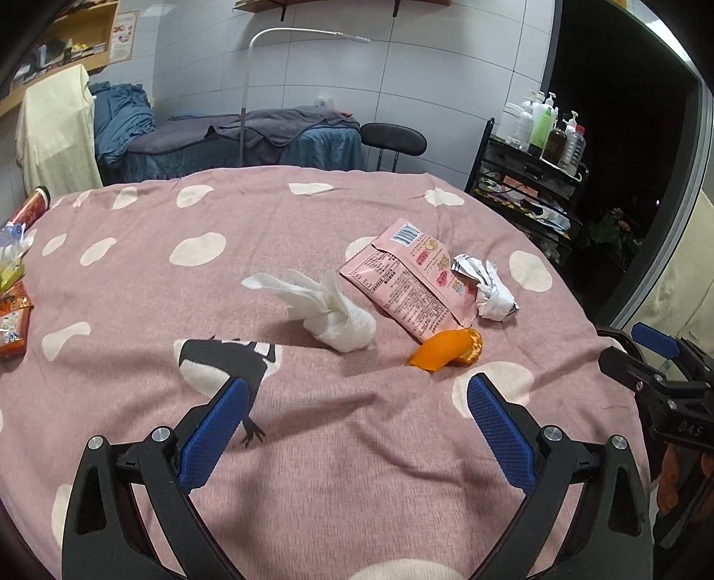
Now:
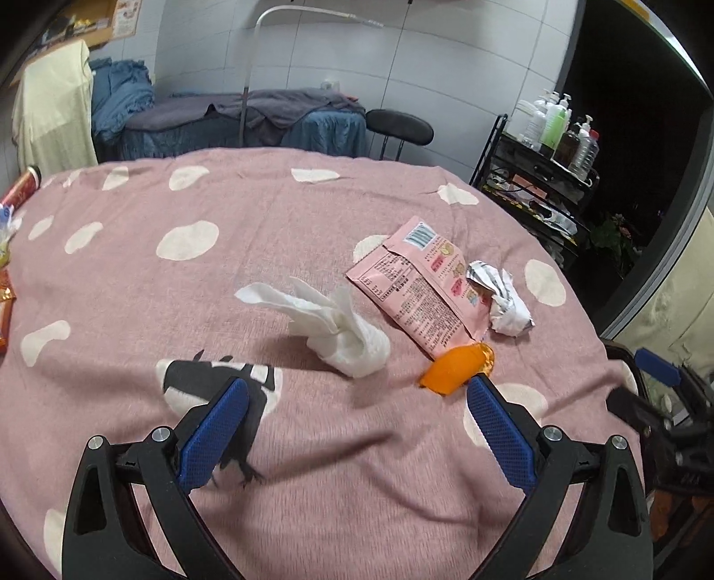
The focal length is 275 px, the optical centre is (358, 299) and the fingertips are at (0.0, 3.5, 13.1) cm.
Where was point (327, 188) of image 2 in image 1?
[322, 199]
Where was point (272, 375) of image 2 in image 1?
[273, 350]
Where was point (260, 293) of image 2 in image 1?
[262, 282]
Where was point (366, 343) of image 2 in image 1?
[351, 318]
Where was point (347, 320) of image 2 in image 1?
[336, 301]
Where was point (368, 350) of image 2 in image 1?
[353, 324]
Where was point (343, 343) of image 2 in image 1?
[333, 321]
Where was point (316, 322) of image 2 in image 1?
[310, 304]
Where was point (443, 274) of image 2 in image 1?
[429, 267]
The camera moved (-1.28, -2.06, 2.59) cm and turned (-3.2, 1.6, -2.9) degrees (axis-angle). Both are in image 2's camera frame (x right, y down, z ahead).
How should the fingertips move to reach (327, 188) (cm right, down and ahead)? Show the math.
Same point in image 1: (322, 199)
Lens distortion: small
With the camera's turn undone = (322, 199) rotated by (3.2, -1.6, 2.9) degrees = (319, 179)
Shift in y = 179 - 188 = -9 px, too small to triangulate
Depth by eye ≈ 30.8 cm
Right of the camera ≈ -3.7 cm
Down from the camera ≈ -13.2 cm
From the fingertips = (right, down, depth) - fingertips = (-3.7, -13.2, 30.8) - (0.0, 3.5, 13.1) = (-3.7, -16.7, 17.7) cm
Between the fingers? no
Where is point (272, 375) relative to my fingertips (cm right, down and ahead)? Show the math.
Same point in image 1: (273, 350)
Lens distortion: small
With the camera's turn undone = (273, 350) rotated by (3.2, -1.6, 2.9) degrees = (263, 330)
Shift in y = 330 - 375 = -45 px
Pixels from centre = 330 - 299 = 31 px
Depth = (focal length · move down - pixels from centre · move ahead) / shift = (275 · (-2.06) - 31 · 2.59) / (-45) = (-566.5 - 80.29) / (-45) = -646.79 / (-45) = 14.4 cm
Right of the camera ≈ -4.8 cm
Down from the camera ≈ 4.2 cm
From the fingertips = (right, down, depth) - fingertips = (-4.8, 4.2, 14.4) - (0.0, 3.5, 13.1) = (-4.8, 0.7, 1.3) cm
Between the fingers? maybe
